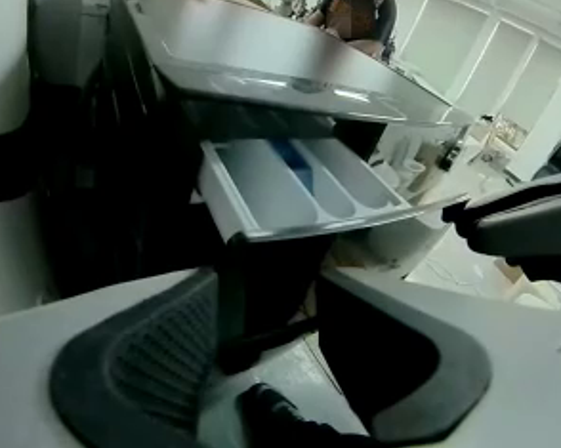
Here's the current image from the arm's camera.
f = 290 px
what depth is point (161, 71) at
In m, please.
0.15 m
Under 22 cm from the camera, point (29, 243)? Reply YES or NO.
NO
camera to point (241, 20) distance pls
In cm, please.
38 cm
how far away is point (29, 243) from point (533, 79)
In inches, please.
266 in
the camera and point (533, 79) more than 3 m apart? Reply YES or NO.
YES
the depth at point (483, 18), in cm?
385 cm
